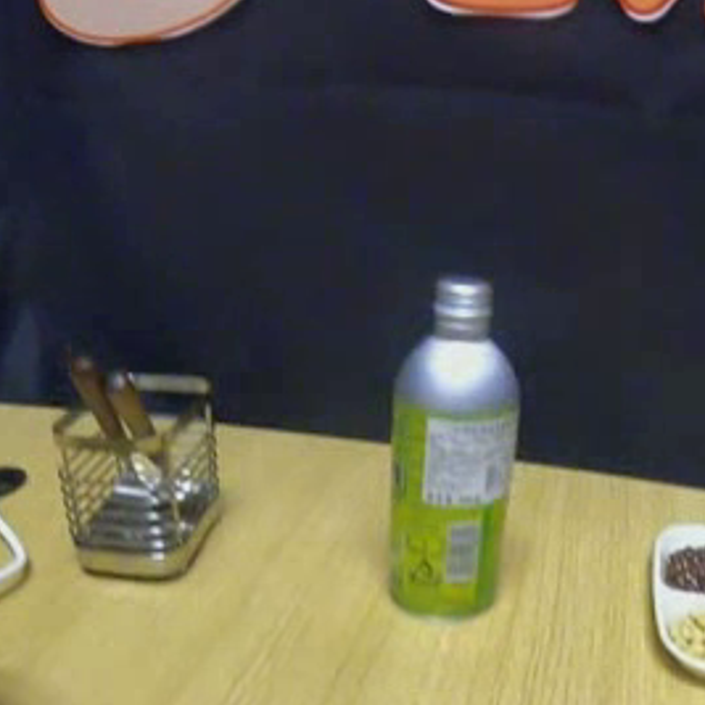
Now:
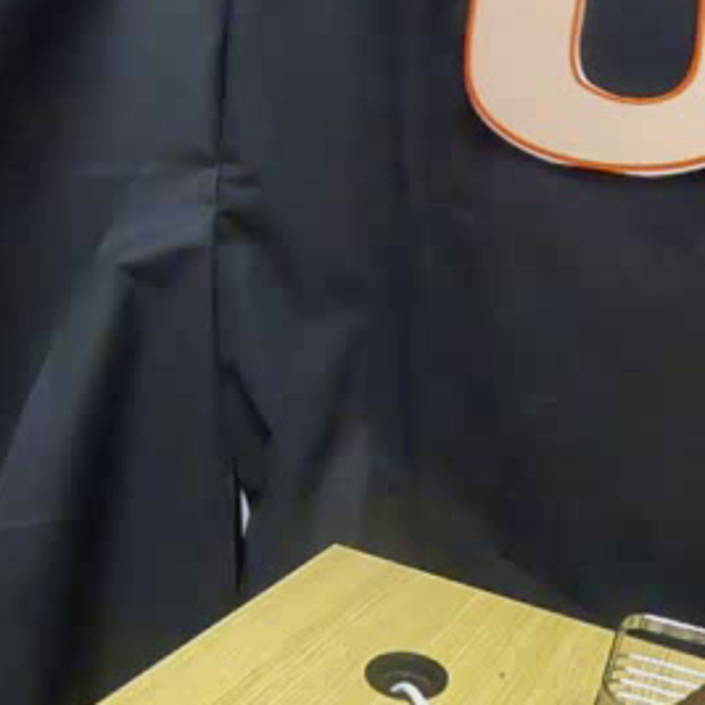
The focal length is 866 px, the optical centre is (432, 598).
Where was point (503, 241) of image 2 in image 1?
[84, 121]
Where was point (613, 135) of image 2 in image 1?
[148, 10]
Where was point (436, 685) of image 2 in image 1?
[12, 486]
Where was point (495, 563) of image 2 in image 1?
hidden
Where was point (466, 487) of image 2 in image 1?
[101, 339]
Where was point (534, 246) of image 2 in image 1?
[107, 119]
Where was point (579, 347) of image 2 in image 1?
[156, 194]
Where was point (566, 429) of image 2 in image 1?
[161, 267]
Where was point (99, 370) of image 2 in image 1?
out of view
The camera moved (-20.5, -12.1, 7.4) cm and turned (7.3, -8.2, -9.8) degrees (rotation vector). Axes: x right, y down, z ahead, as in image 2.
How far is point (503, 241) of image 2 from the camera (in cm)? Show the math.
Match in image 1: (84, 121)
Lens distortion: too large to triangulate
Depth by eye ≈ 68.2 cm
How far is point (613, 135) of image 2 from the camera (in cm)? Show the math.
Match in image 1: (148, 10)
Lens distortion: too large to triangulate
Depth by eye ≈ 58.4 cm
